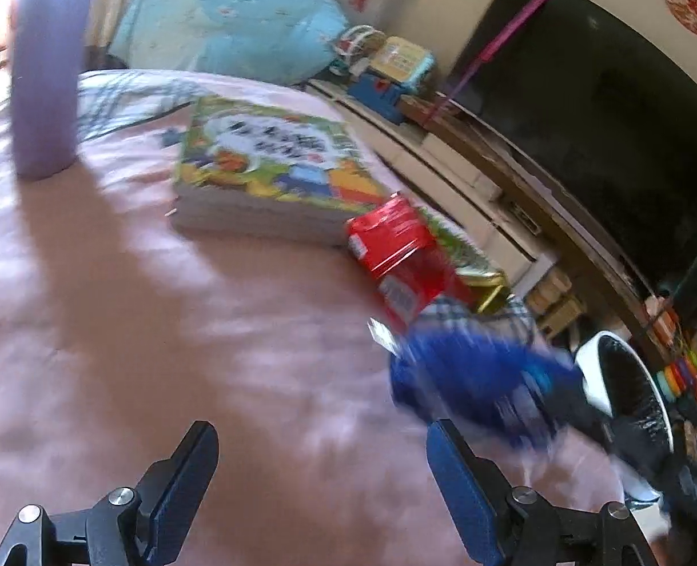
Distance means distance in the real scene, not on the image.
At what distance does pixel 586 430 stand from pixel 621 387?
33.4 centimetres

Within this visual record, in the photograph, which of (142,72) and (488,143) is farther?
(488,143)

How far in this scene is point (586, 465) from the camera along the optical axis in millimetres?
200

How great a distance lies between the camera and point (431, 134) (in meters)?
1.112

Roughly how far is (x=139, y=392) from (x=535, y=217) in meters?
1.072

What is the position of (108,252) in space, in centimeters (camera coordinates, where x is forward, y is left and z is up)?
(16.7, 13.5, 2.2)

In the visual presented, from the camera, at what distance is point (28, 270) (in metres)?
0.135

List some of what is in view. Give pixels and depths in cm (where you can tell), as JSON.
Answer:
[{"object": "purple bottle", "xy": [46, 74]}, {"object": "red wrapper", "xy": [398, 251], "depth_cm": 19.4}, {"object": "blue wrapper", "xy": [478, 382], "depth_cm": 14.6}, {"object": "low cabinet", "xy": [461, 171], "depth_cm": 108.9}, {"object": "picture book", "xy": [272, 171], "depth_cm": 23.7}, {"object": "pink bed", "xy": [32, 342], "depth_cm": 11.4}]

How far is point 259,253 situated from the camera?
0.214 m

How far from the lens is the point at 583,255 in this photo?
34.14 inches

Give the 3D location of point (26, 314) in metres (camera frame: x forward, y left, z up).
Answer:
(0.120, 0.159, -0.008)

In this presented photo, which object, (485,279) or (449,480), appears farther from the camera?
(485,279)

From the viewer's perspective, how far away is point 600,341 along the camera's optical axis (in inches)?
12.57

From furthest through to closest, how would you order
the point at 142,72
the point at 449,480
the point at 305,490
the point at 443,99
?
1. the point at 443,99
2. the point at 142,72
3. the point at 305,490
4. the point at 449,480

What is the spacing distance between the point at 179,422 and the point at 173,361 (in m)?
0.030

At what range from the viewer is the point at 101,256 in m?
0.163

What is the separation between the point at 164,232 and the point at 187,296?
54 millimetres

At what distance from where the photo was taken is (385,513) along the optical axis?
0.134 meters
